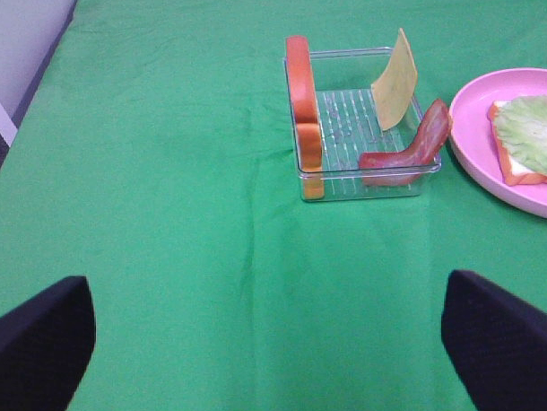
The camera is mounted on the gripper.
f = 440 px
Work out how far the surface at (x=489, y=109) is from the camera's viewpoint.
0.513 m
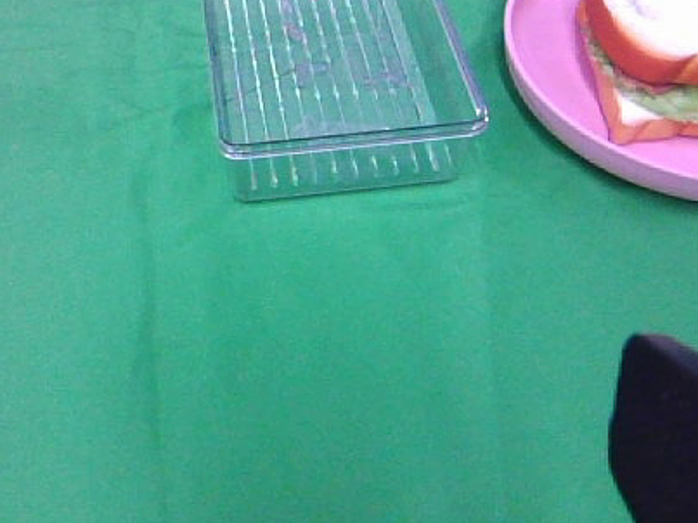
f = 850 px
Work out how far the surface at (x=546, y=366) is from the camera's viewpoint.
0.403 m
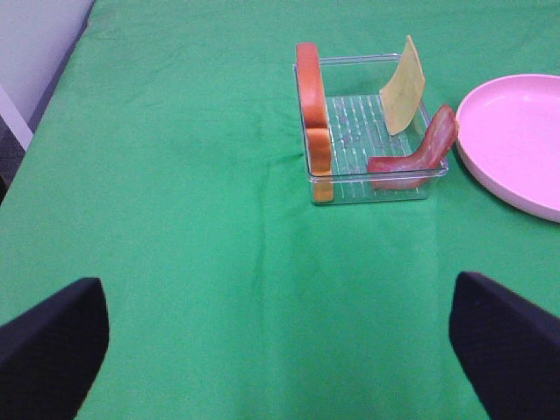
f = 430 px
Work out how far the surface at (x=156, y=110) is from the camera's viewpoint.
0.543 m
